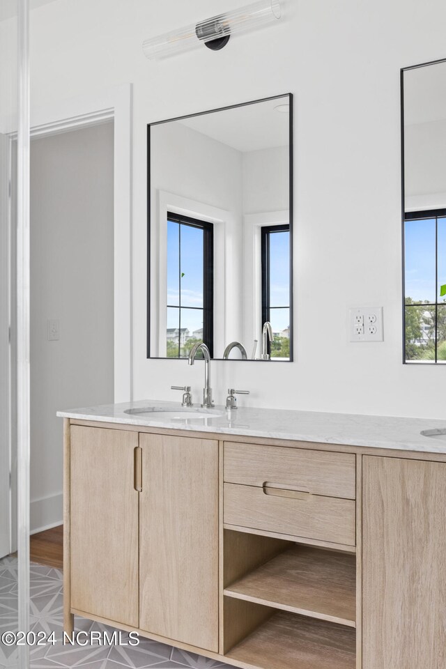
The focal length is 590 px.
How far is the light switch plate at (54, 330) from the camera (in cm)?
336.9
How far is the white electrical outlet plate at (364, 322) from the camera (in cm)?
198.0
